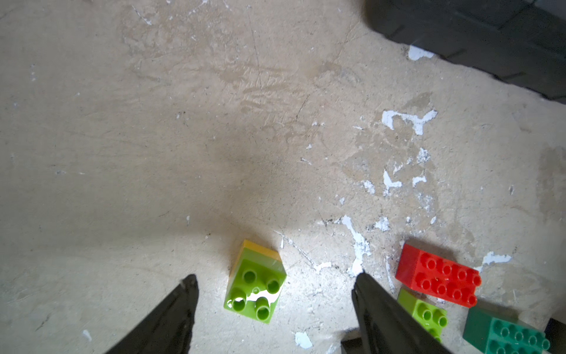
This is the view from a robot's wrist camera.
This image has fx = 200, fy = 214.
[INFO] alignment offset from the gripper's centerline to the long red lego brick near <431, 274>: right 5.0 inches / down 2.4 inches
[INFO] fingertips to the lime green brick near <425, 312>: right 4.8 inches / down 3.3 inches / forward 1.4 inches
